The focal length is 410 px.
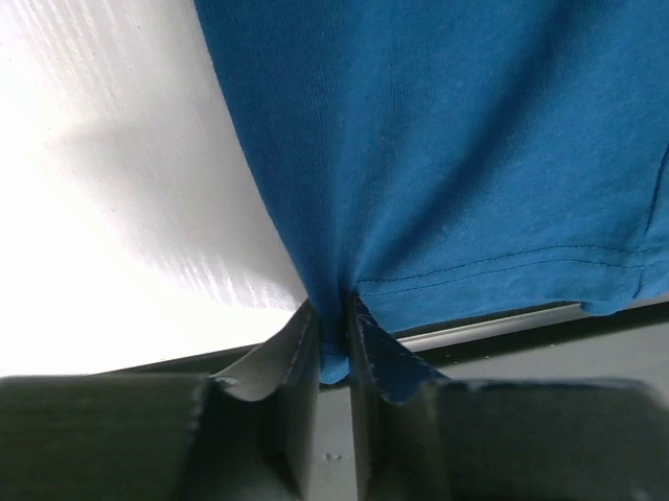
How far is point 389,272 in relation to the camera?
5.42 inches

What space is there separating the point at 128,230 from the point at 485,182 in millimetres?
104

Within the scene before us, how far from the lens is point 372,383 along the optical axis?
0.07 meters

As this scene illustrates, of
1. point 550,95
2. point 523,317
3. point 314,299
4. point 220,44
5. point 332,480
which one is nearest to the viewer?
point 220,44

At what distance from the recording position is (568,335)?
17.4cm

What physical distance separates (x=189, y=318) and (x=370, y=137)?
0.284 ft

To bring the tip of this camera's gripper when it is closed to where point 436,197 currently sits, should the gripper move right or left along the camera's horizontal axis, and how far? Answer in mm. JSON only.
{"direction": "right", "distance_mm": 33}

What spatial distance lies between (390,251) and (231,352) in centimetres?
7.3

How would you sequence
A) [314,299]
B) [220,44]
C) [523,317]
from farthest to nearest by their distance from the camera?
[523,317]
[314,299]
[220,44]

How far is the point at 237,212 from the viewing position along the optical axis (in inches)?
4.60

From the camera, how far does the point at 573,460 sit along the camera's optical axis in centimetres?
3.1

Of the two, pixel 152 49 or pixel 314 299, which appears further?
pixel 314 299

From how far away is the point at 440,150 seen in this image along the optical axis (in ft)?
0.38

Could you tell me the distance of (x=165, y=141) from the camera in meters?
0.10

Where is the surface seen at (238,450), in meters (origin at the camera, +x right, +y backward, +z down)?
(-0.010, -0.043, 0.020)

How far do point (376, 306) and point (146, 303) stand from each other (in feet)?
0.25

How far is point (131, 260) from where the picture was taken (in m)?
0.12

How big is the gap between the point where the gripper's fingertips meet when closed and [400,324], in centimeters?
2.8

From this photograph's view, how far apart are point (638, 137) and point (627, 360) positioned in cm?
11.5

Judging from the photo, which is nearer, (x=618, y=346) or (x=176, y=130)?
(x=176, y=130)

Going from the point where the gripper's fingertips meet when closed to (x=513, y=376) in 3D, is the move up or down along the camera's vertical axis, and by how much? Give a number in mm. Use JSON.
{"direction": "down", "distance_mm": 35}

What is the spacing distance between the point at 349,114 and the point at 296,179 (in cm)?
2.2

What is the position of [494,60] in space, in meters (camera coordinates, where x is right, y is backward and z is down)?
(0.040, -0.102, -0.049)

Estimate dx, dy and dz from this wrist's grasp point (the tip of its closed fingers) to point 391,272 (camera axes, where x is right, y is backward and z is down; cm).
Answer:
(2.1, 1.2, -1.2)

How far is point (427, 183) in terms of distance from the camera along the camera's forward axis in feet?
0.40

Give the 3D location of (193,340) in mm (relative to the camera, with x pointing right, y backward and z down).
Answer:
(-51, -151, 30)

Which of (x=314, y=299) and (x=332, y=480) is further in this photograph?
(x=332, y=480)
